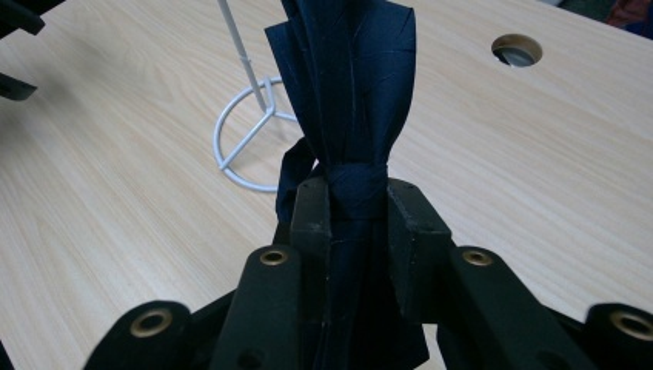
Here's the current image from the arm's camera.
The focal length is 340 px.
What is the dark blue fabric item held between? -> It is held between the two black jaws of a gripper.
Estimate how far from the lens the spot at pixel (425, 247) is. -> about 3.0 in
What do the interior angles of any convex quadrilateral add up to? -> They add up to 360 degrees.
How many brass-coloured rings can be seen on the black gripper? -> Four
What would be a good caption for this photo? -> A black gripper grasps a bundle of dark blue fabric above a light wood-look table.
